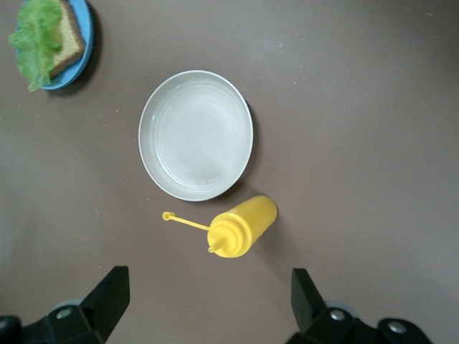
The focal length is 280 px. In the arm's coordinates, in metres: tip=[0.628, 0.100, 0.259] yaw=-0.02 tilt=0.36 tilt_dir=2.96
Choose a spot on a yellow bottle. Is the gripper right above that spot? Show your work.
Yellow bottle: pixel (234, 229)
Going straight down, the gripper lands at: (283, 203)
Gap right in the image ≈ -0.024 m
Gap up in the image ≈ -0.002 m
Image right, in the arm's axes = (cos(yaw), sin(yaw)) = (cos(-0.02), sin(-0.02)) = (1.000, -0.020)
Image up, in the arm's axes = (-sin(yaw), cos(yaw)) = (0.020, 1.000)
Move = gap right × image right + gap up × image up = -0.024 × (1.000, -0.020) + (-0.002) × (0.020, 1.000) = (-0.024, -0.002) m
Target = tip + move = (0.628, 0.100) + (-0.024, -0.002) = (0.604, 0.098) m
Distance to move = √((-0.024)² + (-0.002)²) = 0.024 m
Lined up (within 0.02 m)? 0.024 ≥ 0.02, so no
